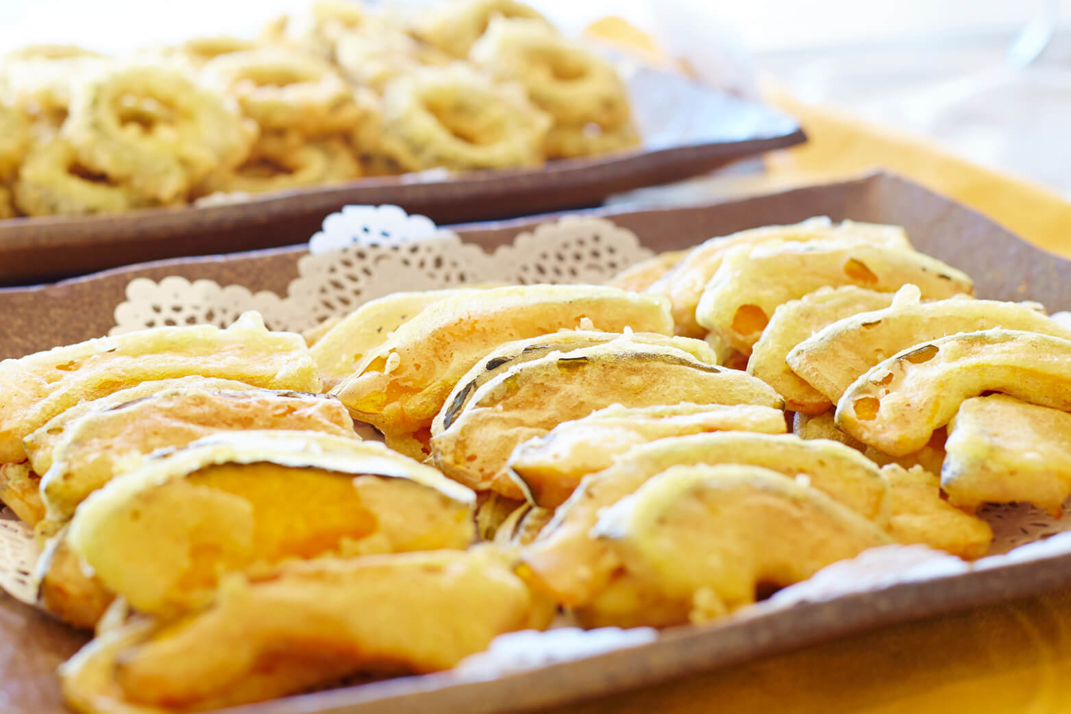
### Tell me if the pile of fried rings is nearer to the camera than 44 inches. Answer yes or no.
yes

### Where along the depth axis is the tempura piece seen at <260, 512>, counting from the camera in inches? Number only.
13.5

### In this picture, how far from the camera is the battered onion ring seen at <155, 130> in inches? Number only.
23.2

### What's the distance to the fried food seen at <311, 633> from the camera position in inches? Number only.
12.9

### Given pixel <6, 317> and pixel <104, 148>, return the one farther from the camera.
pixel <104, 148>

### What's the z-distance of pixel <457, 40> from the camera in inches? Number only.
28.8

